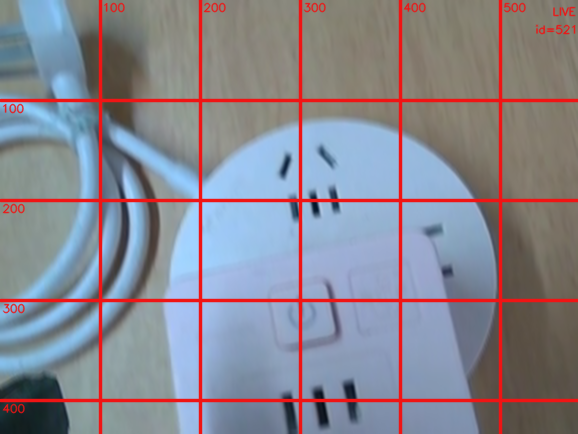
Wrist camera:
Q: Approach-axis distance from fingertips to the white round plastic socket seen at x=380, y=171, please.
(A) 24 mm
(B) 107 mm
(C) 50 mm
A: B
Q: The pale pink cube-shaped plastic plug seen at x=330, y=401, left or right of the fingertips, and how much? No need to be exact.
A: 4 mm left
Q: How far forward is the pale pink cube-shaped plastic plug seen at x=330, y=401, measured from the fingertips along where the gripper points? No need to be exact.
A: 21 mm
